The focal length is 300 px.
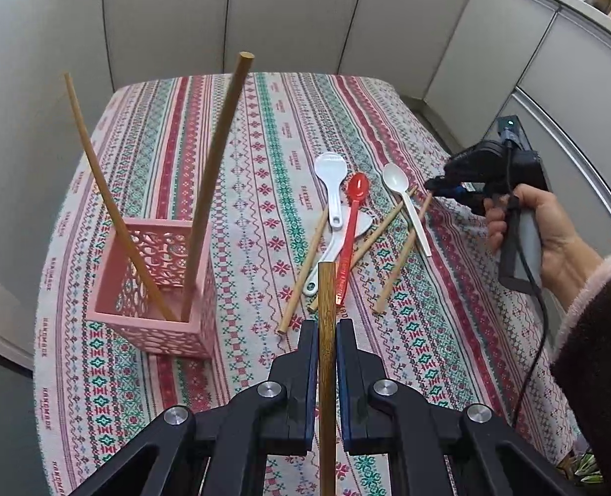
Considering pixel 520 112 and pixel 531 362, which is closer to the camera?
pixel 531 362

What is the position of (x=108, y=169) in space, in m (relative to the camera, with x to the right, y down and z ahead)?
(-0.273, -0.108, 0.345)

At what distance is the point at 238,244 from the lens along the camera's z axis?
308mm

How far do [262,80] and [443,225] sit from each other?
421 mm

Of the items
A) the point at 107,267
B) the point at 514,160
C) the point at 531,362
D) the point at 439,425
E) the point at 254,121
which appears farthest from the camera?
the point at 254,121

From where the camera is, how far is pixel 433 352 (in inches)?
10.86

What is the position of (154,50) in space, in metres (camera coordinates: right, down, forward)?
(-0.491, -0.625, 0.726)

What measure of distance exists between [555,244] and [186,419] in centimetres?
28.5

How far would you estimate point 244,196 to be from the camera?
0.353 metres

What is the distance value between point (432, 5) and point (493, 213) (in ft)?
3.180

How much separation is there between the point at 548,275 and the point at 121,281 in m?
0.341

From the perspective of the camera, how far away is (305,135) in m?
0.437

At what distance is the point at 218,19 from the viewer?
0.699 m

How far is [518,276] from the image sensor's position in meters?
0.207

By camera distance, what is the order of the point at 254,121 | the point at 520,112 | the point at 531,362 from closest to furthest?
the point at 531,362 → the point at 254,121 → the point at 520,112

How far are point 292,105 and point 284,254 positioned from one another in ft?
0.987

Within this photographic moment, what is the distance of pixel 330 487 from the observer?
0.333ft

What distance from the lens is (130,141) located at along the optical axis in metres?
0.379

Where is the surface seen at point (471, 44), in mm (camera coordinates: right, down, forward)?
(562, -720, 765)

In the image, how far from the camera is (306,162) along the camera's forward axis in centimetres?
40.2

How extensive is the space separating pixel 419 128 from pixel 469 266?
0.986 feet

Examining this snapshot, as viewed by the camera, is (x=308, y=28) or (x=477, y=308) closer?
(x=477, y=308)

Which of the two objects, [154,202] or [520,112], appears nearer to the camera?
[154,202]
